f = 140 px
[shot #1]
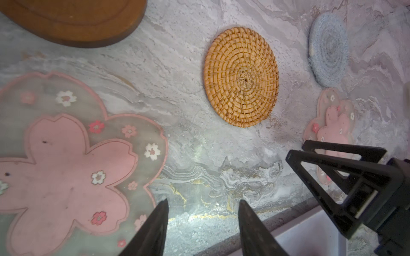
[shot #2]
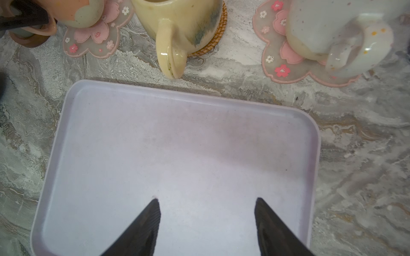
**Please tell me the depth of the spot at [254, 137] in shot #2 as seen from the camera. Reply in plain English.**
Looks like 19.0cm.

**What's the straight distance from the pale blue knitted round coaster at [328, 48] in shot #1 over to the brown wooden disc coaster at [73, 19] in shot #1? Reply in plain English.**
That's roughly 32.6cm.

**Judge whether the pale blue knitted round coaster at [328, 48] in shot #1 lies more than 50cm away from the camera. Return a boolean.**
False

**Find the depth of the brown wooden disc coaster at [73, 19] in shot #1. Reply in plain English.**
Maybe 10.4cm.

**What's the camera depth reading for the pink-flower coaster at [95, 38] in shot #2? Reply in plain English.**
25.9cm, roughly.

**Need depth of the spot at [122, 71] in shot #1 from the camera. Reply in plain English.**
Maybe 12.4cm.

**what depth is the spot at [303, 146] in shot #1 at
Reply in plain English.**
Roughly 21.9cm from the viewpoint.

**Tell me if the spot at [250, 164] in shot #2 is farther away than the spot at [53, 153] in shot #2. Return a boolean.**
False

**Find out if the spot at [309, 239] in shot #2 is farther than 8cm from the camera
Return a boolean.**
True

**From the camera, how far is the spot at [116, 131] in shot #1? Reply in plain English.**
Roughly 12.3cm.

